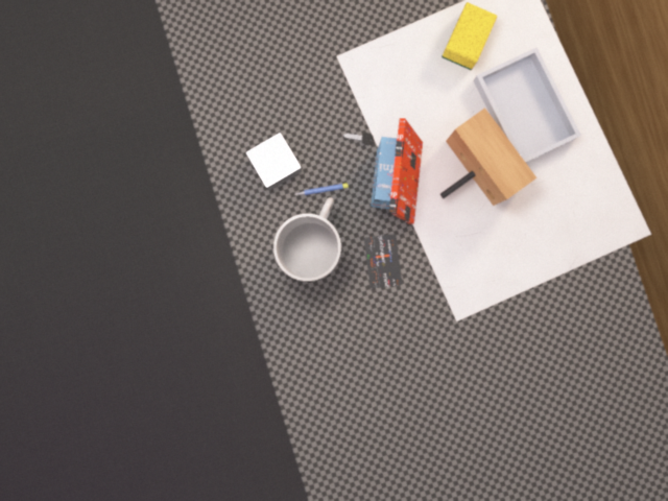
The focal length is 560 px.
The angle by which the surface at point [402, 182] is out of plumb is 22 degrees.
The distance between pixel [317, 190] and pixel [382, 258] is 16 centimetres.
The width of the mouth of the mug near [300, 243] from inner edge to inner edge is 9 centimetres.
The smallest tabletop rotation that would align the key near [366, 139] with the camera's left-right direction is 10 degrees.
